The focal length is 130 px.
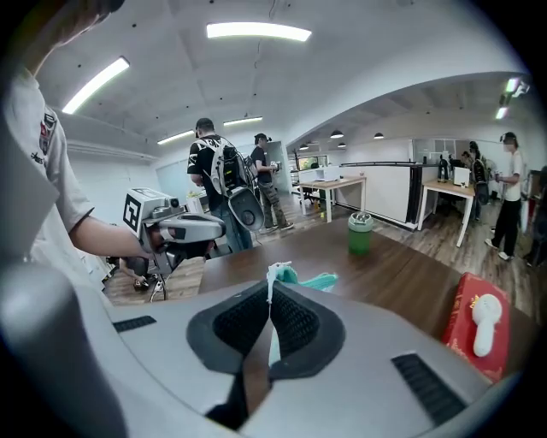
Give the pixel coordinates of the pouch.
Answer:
(272, 276)

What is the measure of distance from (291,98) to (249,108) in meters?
1.616

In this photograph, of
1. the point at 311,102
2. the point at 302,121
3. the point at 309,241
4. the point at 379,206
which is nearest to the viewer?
the point at 309,241

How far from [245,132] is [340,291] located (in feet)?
19.596

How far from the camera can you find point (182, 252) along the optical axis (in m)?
0.225

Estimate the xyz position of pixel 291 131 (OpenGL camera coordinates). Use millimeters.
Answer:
(787, 3378, -4495)

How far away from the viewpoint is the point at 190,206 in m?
1.748

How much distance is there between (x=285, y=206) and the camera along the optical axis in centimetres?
406.6

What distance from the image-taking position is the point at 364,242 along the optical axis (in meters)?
0.406

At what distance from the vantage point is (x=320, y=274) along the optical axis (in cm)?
39.7

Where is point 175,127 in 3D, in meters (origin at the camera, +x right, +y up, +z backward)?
(-3.660, 3.411, -3.650)

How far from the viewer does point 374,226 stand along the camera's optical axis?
195.4 centimetres

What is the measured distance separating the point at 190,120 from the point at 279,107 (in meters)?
3.500

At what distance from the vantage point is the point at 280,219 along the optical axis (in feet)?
8.697

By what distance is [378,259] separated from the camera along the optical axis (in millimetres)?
377

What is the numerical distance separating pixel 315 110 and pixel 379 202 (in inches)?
114.61

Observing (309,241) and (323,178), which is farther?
(323,178)

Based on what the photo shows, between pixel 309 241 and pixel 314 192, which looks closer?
pixel 309 241
